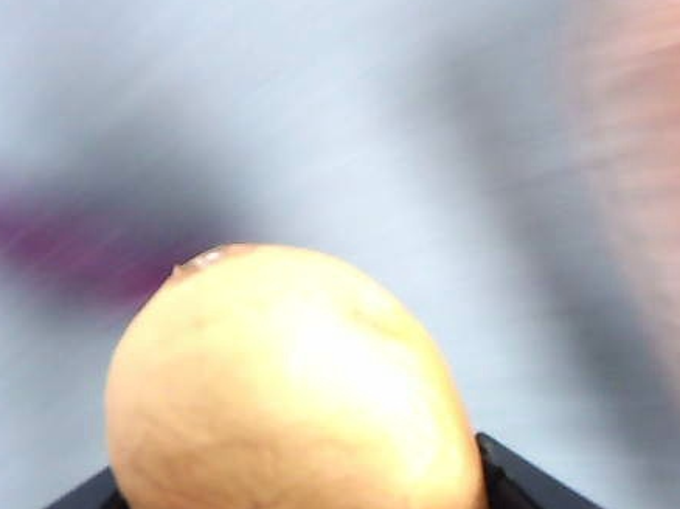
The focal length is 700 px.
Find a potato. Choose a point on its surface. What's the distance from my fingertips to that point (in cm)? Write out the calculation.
Where the fingertips would meet: pixel (318, 458), depth ≈ 13.3 cm
Potato: pixel (292, 446), depth ≈ 8.9 cm
Ahead = object depth - fingertip depth = 8.9 - 13.3 = -4.4 cm
Right of the fingertips ≈ -0.3 cm
Down from the fingertips ≈ -1.0 cm
Straight-line distance = √(ahead² + right² + down²) = √((-4.4)² + (-0.3)² + (-1.0)²) = 4.5 cm
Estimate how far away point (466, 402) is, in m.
0.363
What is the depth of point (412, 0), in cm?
41.8
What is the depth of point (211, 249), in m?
0.362
